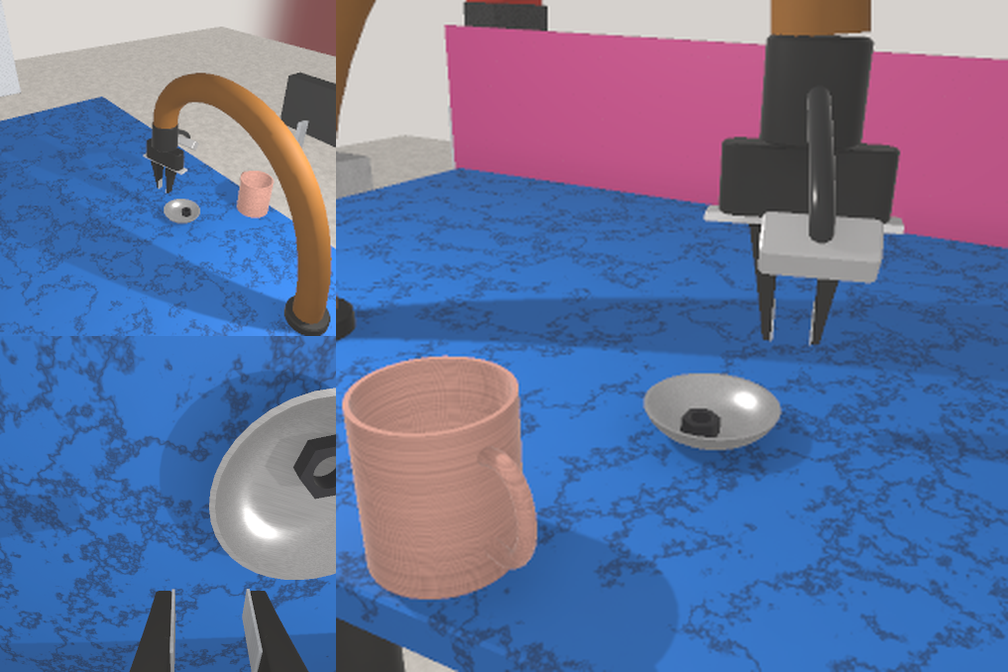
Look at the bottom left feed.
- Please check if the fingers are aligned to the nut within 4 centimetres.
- no
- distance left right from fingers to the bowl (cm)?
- 4.8 centimetres right
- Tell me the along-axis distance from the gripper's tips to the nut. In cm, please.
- 6.5 centimetres
